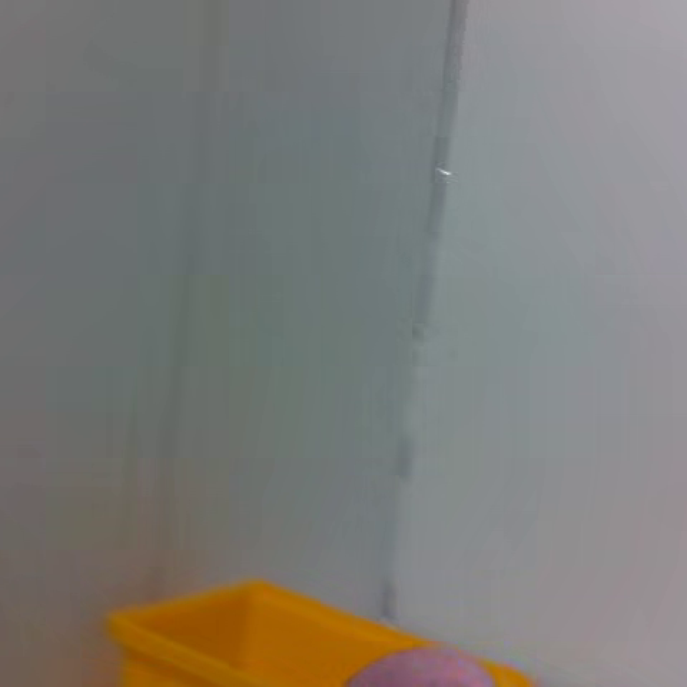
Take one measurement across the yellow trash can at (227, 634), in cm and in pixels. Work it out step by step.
Actual size ≈ 17.3 cm
Opposite edges: (110, 634), (404, 634)
Apparent size = 404 − 110 = 294 px
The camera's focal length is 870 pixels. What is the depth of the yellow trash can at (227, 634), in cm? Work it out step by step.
Depth = focal length × actual size ÷ apparent size = 870 × 17.3 ÷ 294 = 51.2 cm
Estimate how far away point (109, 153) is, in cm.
46.4
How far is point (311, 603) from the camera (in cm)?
55.2
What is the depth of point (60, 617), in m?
0.47
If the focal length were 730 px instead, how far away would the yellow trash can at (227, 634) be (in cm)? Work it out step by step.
Depth = focal length × actual size ÷ apparent size = 730 × 17.3 ÷ 294 = 43.0 cm
